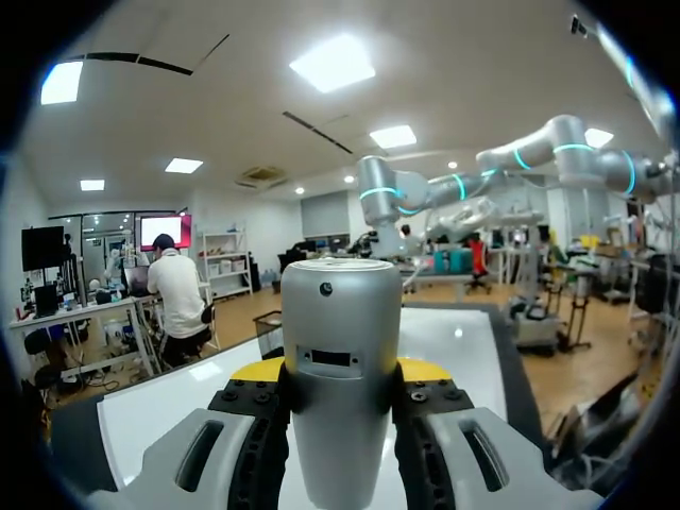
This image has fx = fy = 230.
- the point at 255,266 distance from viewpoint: 528.5cm
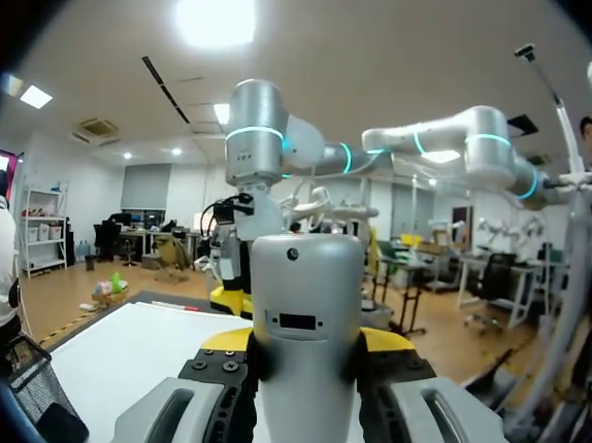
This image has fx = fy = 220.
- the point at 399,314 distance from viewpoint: 223.8cm
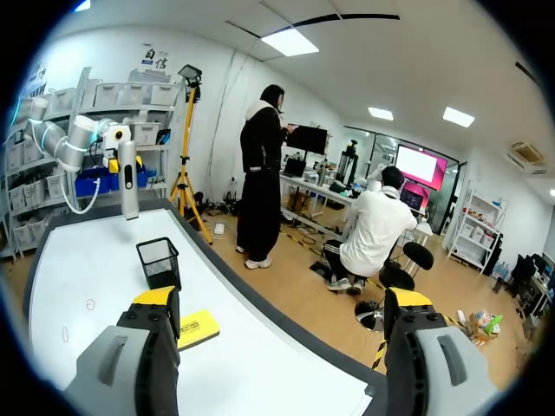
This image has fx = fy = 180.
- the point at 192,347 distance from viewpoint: 21.3cm
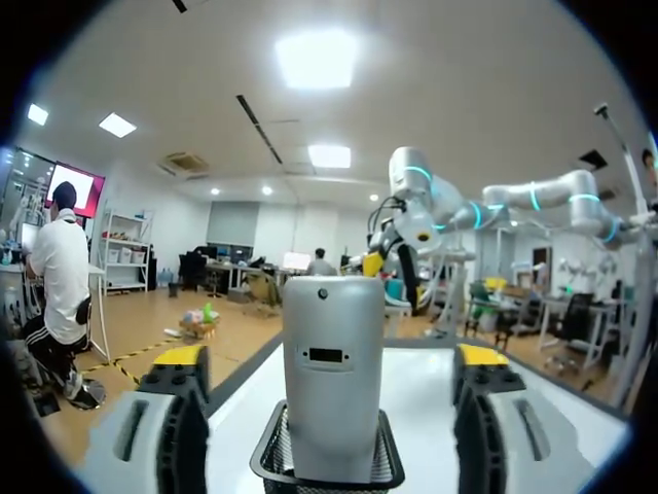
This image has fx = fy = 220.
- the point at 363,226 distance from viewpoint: 508.6cm
